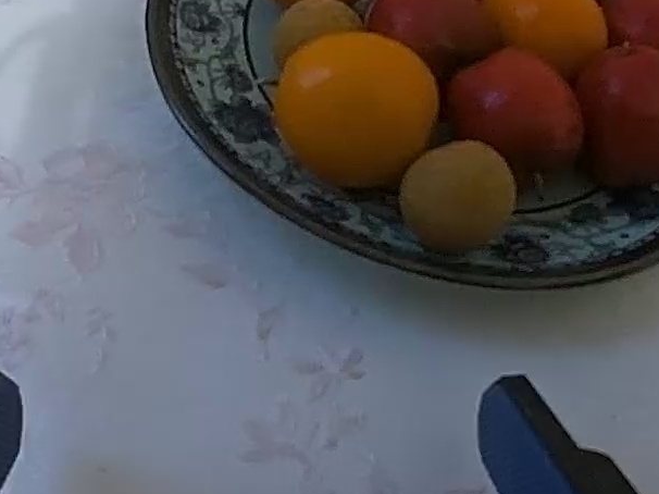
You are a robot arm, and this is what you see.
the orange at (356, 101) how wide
3.4 cm.
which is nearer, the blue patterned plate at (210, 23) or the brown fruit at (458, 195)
The brown fruit.
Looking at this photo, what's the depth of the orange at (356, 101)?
13.5 cm.
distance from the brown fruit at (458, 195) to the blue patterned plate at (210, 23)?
9.1 cm.
